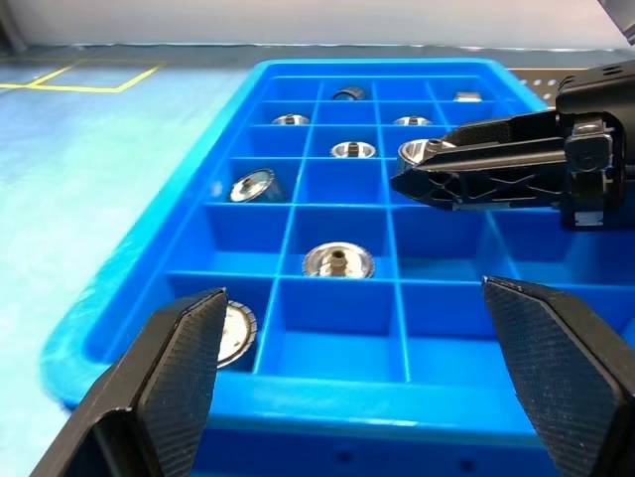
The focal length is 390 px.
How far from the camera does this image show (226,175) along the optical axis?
0.241 m

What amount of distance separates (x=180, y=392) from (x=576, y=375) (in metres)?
0.070

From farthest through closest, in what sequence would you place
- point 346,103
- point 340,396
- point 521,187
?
point 346,103 → point 521,187 → point 340,396

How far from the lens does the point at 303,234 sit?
219mm

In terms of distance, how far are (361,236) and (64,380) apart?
150mm

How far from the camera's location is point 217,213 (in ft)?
0.703

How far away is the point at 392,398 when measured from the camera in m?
0.106

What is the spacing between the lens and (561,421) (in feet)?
0.237

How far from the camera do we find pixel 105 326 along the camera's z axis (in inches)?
5.14

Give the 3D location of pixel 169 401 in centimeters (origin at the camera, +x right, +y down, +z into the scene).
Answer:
(-2.6, 2.8, 6.7)

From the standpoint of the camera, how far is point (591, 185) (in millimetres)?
140

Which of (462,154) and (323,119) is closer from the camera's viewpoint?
(462,154)

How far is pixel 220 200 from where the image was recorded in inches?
9.07

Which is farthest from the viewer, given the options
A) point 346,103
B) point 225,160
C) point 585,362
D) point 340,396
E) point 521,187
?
point 346,103

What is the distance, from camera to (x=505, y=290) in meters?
0.094

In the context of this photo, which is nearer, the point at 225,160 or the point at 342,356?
the point at 342,356

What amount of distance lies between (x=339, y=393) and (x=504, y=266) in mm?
114

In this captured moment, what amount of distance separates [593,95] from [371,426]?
137 mm

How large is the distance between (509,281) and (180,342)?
0.253 ft

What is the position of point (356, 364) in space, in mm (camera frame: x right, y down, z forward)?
(18, 57, 182)

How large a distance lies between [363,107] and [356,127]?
0.044 meters

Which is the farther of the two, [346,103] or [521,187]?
[346,103]

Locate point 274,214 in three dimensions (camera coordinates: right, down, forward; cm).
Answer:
(-2.4, -1.5, 21.3)
